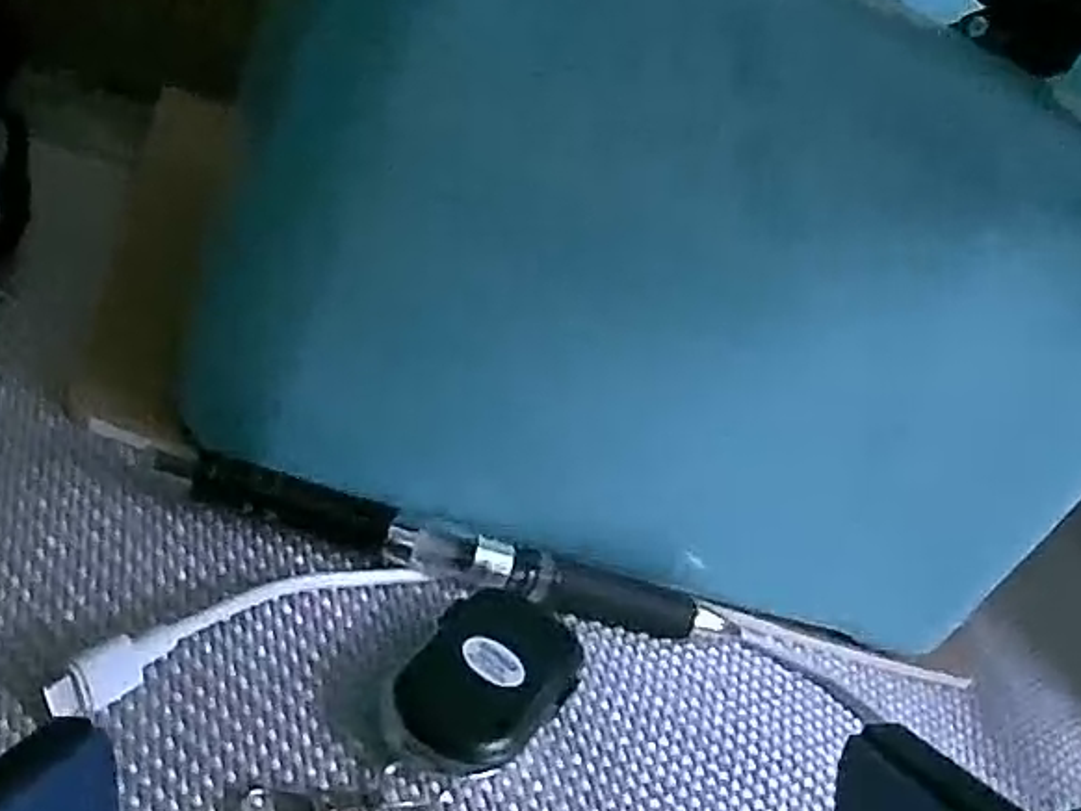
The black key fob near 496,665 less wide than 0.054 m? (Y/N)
Y

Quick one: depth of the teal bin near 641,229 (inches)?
10.3 in

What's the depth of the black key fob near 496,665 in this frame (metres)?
0.270 m

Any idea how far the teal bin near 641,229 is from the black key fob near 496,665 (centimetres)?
8.9 cm

